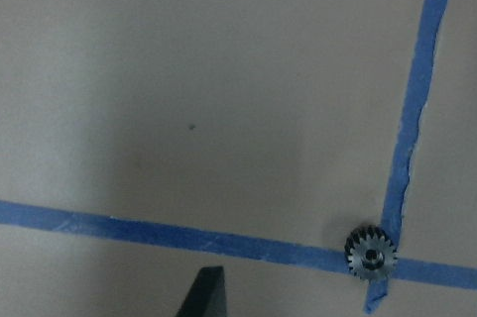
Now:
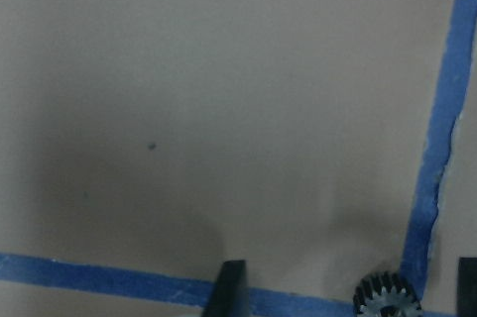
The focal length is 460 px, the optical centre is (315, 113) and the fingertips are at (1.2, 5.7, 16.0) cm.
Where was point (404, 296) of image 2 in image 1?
[383, 241]
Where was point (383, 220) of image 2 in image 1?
[367, 185]
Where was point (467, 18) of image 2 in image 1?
[430, 32]
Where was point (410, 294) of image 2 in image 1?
[387, 240]
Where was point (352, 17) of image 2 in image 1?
[344, 30]
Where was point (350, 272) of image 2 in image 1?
[342, 226]
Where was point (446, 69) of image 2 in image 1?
[415, 70]
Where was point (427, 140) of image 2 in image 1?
[401, 123]
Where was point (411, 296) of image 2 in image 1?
[388, 242]
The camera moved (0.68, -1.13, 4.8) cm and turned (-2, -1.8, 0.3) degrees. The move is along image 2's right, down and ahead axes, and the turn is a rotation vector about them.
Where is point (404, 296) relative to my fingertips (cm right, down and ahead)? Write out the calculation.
In image 1: (383, 241)
Lens distortion: small
Corrected for the turn = (383, 241) rotated by (2, 1.8, -0.3) degrees = (398, 224)
Disparity in y = 224 - 296 = -72 px
Pixels from centre = 224 - 113 = 111 px
Depth = (focal length × move down - pixels from centre × move ahead) / disparity = (460 × (-1.13) - 111 × 4.8) / (-72) = (-519.8 - 532.8) / (-72) = -1052.6 / (-72) = 14.6 cm
Right of the camera = (x - centre x) × depth / focal length = (404 - 315) × 14.6 / 460 = 2.8 cm
Down from the camera = (y - centre y) × depth / focal length = (296 - 113) × 14.6 / 460 = 5.8 cm
Offset = (right, down, depth) - fingertips = (2.8, 5.8, 14.6) - (1.2, 5.7, 16.0) = (1.6, 0.1, -1.4) cm
Would closing now pinch that exact spot? yes
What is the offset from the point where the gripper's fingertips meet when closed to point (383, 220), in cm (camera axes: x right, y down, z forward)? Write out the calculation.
In image 1: (367, 185)
Lens distortion: small
Corrected for the turn = (367, 185) rotated by (2, 1.8, -0.3) degrees = (382, 169)
Disparity in y = 169 - 220 = -51 px
Pixels from centre = 169 - 113 = 56 px
Depth = (focal length × move down - pixels from centre × move ahead) / disparity = (460 × (-1.13) - 56 × 4.8) / (-51) = (-519.8 - 268.8) / (-51) = -788.6 / (-51) = 15.5 cm
Right of the camera = (x - centre x) × depth / focal length = (383 - 315) × 15.5 / 460 = 2.3 cm
Down from the camera = (y - centre y) × depth / focal length = (220 - 113) × 15.5 / 460 = 3.6 cm
Offset = (right, down, depth) - fingertips = (2.3, 3.6, 15.5) - (1.2, 5.7, 16.0) = (1.1, -2.1, -0.5) cm
Would closing now pinch that exact spot? no
